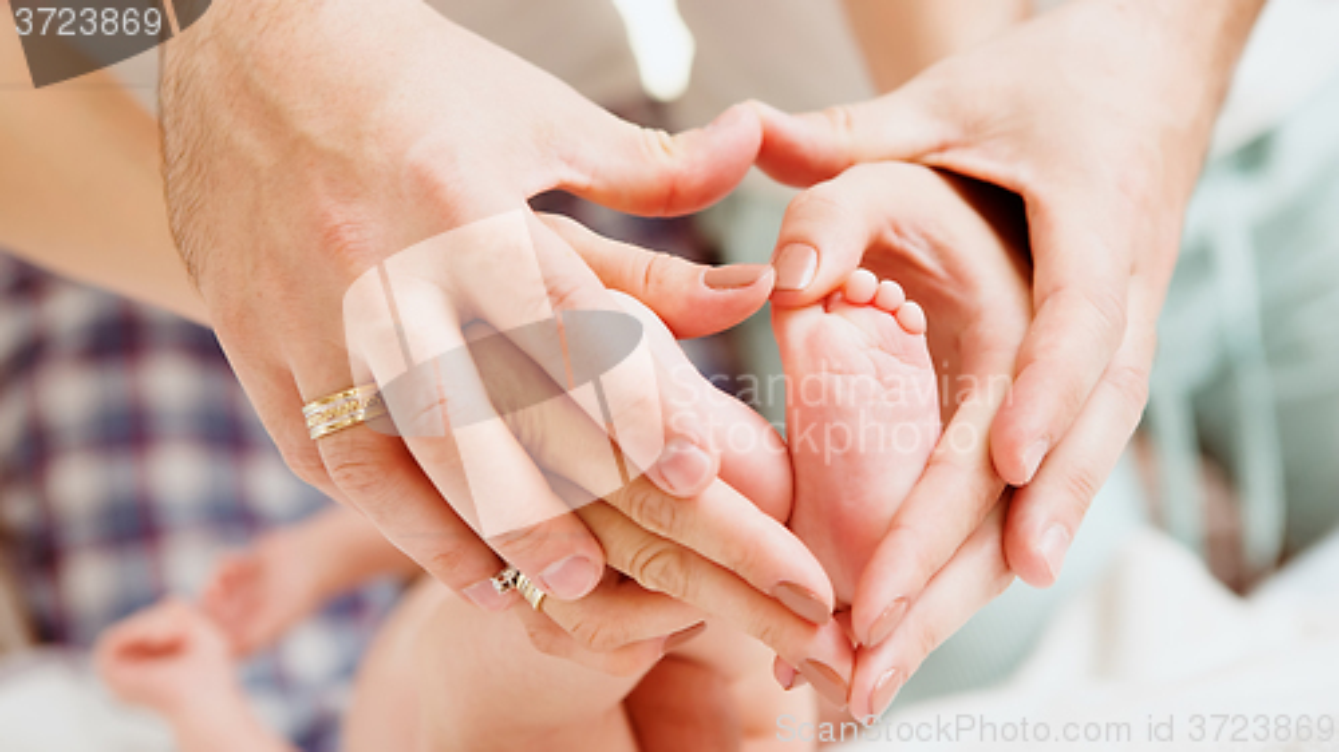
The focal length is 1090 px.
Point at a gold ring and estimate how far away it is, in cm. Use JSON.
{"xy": [344, 410], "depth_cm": 27.3}
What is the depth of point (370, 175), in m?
0.265
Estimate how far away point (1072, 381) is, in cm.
28.5
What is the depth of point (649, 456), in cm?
25.4
